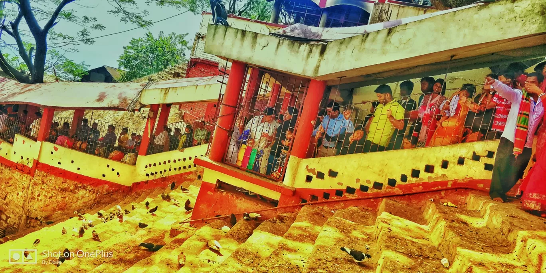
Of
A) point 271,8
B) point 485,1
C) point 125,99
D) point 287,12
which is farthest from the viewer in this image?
point 271,8

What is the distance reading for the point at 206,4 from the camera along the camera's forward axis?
85.5ft

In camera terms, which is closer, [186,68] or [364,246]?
[364,246]

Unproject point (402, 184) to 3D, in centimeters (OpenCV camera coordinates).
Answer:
(191, 70, 555)

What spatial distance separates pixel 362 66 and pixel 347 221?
2384mm

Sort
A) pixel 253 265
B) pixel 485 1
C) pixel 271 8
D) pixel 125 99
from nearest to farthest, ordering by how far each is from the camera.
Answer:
1. pixel 253 265
2. pixel 485 1
3. pixel 125 99
4. pixel 271 8

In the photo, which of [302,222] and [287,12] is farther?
[287,12]

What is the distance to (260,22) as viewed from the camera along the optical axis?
769 inches

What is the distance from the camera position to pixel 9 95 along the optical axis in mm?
14180

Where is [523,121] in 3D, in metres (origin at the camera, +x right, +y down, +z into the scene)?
(3.05, -0.19, 4.60)

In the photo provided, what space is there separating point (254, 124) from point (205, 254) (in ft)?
10.5

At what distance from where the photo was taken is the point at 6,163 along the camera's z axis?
13.9m

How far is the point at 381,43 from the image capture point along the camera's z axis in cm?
566

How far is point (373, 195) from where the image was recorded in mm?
5730

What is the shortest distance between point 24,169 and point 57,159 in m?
1.56

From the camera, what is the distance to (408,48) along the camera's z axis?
5.43 m

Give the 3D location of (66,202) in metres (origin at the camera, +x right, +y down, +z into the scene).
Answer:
(-6.84, 2.20, 12.51)

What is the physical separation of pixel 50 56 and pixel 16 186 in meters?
11.6

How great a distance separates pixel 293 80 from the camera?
7902 millimetres

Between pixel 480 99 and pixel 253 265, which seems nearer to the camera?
pixel 253 265

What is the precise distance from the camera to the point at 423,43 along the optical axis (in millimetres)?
5305

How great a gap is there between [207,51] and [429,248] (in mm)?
5122

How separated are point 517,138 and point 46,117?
45.2 feet
